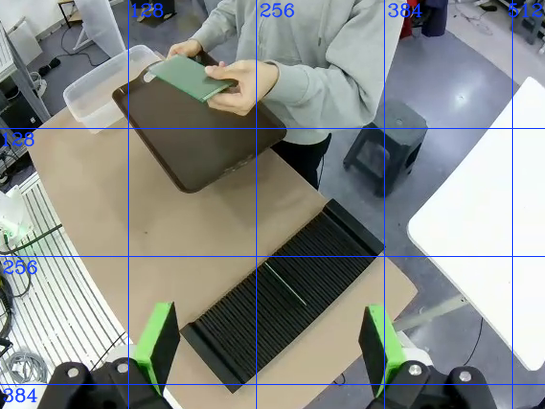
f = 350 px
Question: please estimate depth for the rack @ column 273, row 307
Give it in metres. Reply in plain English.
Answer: From the viewpoint of this photo, the rack @ column 273, row 307 is 0.741 m away.

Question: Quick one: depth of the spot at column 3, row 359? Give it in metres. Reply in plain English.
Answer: The depth of the spot at column 3, row 359 is 0.751 m.

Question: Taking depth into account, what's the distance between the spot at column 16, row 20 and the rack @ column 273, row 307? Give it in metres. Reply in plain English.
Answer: The straight-line distance between the spot at column 16, row 20 and the rack @ column 273, row 307 is 3.494 m.

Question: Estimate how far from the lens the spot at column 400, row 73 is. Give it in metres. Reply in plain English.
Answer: Measured from the camera, the spot at column 400, row 73 is 2.407 m away.

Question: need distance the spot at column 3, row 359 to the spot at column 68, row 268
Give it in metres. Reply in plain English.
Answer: Measured in 3D, the distance from the spot at column 3, row 359 to the spot at column 68, row 268 is 0.393 m.

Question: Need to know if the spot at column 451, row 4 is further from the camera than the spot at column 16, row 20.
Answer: yep

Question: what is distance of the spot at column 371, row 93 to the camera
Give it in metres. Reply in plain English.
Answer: Judging by eye, the spot at column 371, row 93 is 0.670 m from the camera.

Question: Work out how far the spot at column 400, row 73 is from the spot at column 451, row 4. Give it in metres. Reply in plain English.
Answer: The distance from the spot at column 400, row 73 to the spot at column 451, row 4 is 1.700 m.

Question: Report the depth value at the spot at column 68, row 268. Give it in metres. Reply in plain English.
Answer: The distance between the lens and the spot at column 68, row 268 is 0.913 m.

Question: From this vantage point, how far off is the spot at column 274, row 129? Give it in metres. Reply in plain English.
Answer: Judging by eye, the spot at column 274, row 129 is 0.787 m from the camera.

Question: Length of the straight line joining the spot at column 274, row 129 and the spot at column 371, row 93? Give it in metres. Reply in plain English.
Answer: A straight line from the spot at column 274, row 129 to the spot at column 371, row 93 would be 0.240 m long.

